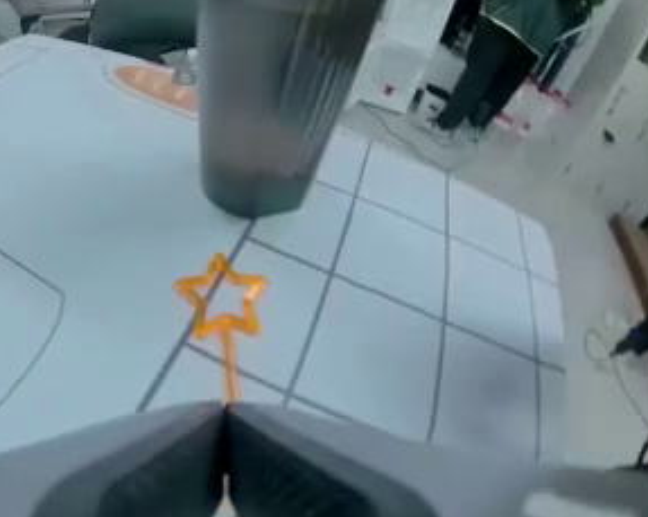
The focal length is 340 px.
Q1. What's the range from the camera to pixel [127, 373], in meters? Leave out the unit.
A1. 0.123

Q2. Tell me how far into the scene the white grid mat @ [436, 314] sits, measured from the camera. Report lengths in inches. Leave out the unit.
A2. 7.7

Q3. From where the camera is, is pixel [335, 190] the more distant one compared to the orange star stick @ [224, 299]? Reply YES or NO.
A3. YES.

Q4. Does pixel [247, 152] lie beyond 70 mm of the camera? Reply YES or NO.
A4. YES.

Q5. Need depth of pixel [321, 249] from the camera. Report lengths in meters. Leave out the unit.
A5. 0.197

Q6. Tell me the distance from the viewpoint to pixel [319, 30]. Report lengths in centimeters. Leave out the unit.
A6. 11.1

